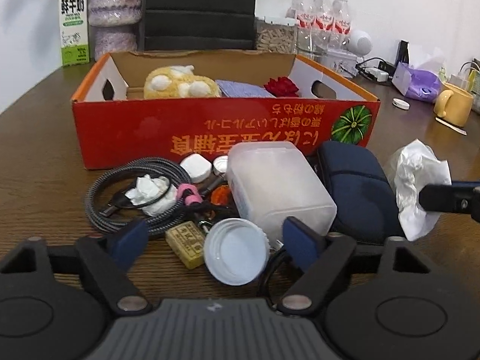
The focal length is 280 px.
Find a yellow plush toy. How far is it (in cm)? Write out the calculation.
Pixel: (176, 83)
Opposite edges: (144, 83), (214, 81)
Span in pixels = √((214 − 144)² + (83 − 81)²) = 70 px
Actual span ≈ 9.0 cm
Distance = focal length × actual span ÷ span in pixels = 280 × 9.0 ÷ 70 = 36.0 cm
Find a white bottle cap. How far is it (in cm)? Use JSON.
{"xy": [237, 250], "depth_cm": 16.0}
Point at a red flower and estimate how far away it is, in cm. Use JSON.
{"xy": [280, 87], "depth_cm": 42.8}
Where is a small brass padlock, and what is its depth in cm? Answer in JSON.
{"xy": [186, 239], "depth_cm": 18.2}
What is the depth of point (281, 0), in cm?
68.7
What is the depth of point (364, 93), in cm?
31.1
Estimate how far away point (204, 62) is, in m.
0.445
